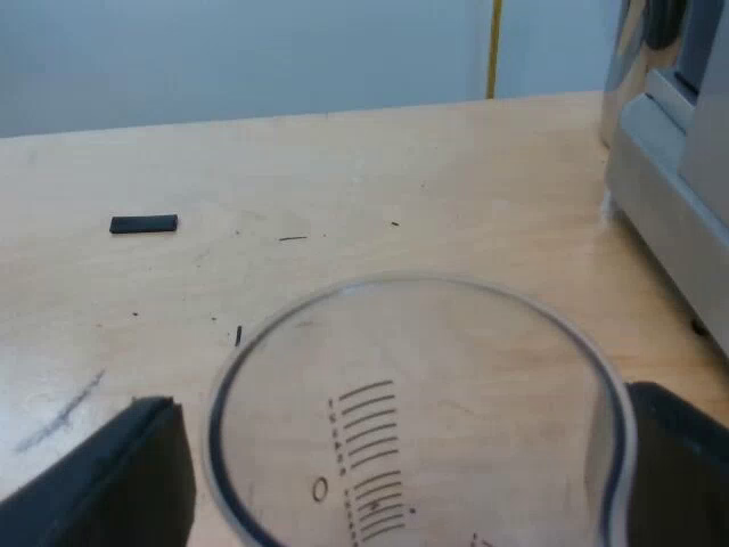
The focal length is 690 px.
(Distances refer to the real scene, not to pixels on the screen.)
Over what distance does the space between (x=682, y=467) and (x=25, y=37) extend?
890mm

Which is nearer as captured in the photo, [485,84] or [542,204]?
[542,204]

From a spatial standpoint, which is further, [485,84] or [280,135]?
[485,84]

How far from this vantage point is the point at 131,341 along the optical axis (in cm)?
27.0

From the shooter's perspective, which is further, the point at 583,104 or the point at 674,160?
the point at 583,104

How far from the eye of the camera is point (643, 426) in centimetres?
10.2

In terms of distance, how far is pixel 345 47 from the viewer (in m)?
0.834

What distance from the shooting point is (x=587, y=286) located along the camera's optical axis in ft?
0.930

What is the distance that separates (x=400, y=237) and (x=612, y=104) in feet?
0.440

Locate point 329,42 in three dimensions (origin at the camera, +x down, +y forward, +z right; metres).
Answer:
(-0.297, 0.830, -0.052)

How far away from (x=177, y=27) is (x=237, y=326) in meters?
0.646

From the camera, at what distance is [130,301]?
0.291 m

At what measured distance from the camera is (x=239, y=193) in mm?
359

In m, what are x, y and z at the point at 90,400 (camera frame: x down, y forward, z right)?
(0.039, 0.246, -0.100)

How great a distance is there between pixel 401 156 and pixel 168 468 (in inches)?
11.63

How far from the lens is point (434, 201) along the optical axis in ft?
1.128

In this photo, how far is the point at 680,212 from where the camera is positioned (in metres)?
0.247

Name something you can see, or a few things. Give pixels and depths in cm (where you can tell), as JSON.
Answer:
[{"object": "clear measuring glass", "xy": [416, 410]}, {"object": "small black strip", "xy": [142, 223], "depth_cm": 33.8}, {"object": "wooden table", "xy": [342, 184], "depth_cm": 36.2}]
